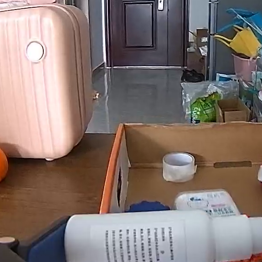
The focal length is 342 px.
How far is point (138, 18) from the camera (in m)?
4.537
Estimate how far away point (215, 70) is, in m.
3.084
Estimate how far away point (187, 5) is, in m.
4.449
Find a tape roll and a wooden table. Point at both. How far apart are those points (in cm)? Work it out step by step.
Tape roll: pixel (179, 166), depth ≈ 45.3 cm
Wooden table: pixel (39, 198), depth ≈ 41.6 cm
Gap in the image plane ≈ 18.8 cm
Depth gap = 45.3 − 41.6 = 3.7 cm
Total distance = √(gap in the image plane² + depth gap²) = √(18.8² + 3.7²) = 19.2 cm
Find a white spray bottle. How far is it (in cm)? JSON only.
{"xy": [157, 246], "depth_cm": 11.8}
